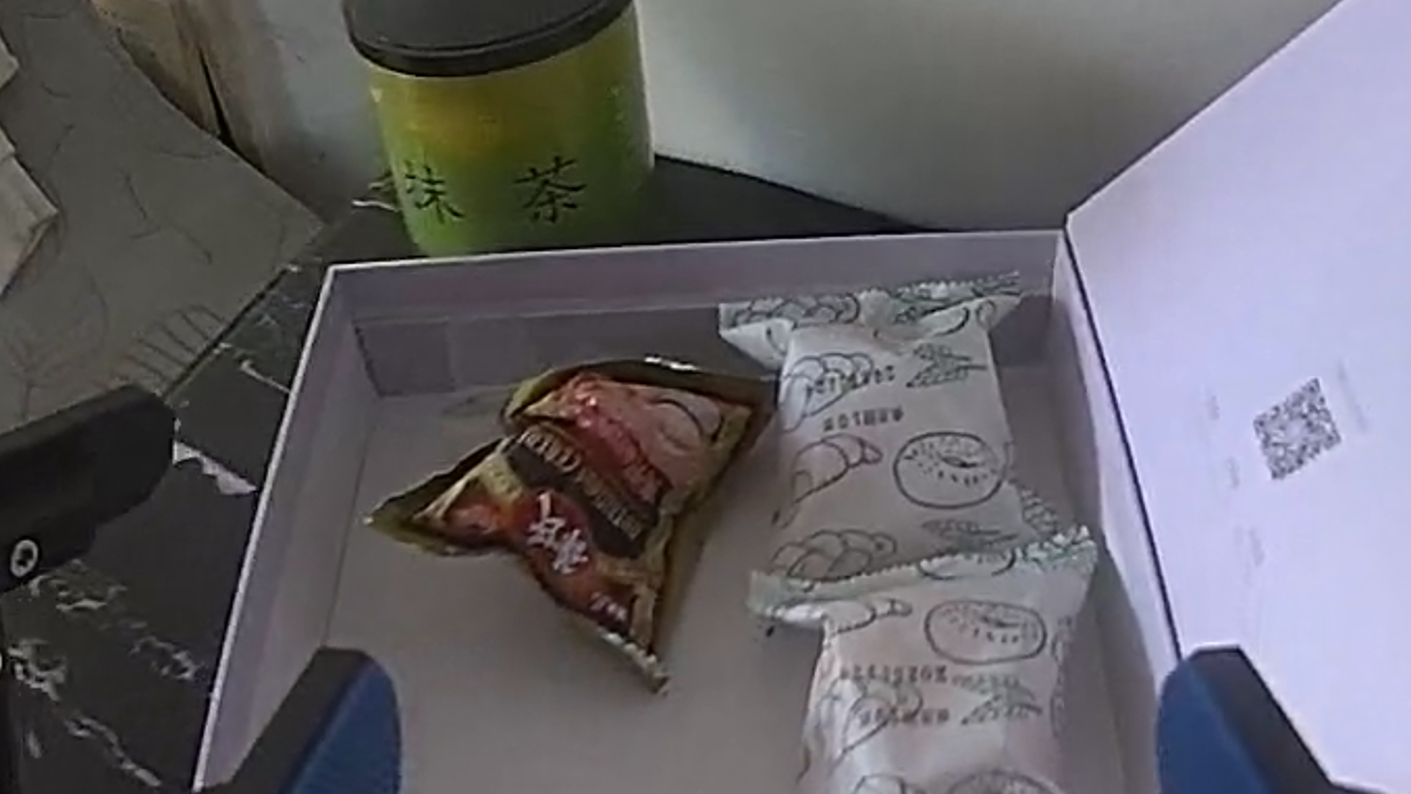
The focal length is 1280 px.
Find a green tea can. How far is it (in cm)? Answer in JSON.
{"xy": [499, 77], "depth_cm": 33.6}
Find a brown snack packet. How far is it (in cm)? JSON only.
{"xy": [593, 504], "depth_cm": 32.6}
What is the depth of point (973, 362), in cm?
34.2
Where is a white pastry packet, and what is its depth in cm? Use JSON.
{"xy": [925, 607], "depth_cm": 29.6}
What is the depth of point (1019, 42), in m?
0.372
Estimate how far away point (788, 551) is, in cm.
33.0
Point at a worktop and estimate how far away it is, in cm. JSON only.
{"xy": [125, 753], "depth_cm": 31.8}
